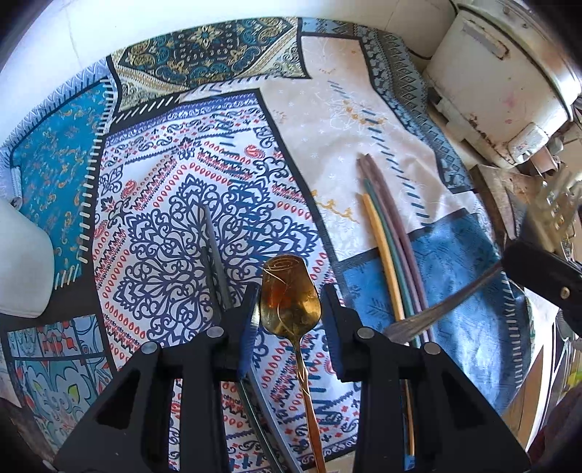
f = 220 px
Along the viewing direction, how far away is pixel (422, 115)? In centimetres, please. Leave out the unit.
25.4
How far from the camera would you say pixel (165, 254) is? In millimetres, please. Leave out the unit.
130
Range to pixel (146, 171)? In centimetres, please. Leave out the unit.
15.0
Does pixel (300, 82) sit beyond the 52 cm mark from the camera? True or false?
False.
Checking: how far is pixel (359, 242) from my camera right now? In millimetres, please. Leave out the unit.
156
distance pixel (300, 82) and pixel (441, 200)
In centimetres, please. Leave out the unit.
20.2
